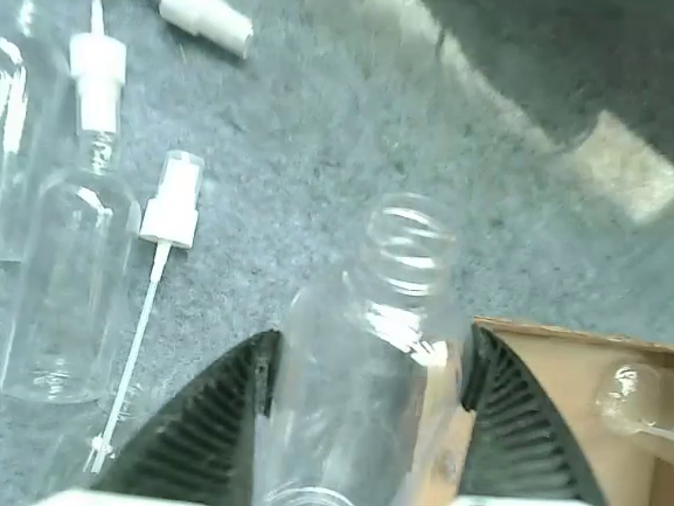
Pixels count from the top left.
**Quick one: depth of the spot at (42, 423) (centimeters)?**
24.8

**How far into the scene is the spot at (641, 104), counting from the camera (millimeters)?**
277

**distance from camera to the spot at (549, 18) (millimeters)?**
270

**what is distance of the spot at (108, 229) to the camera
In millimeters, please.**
251

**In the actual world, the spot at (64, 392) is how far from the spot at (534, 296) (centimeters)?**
23.4

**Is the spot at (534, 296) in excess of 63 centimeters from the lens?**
No

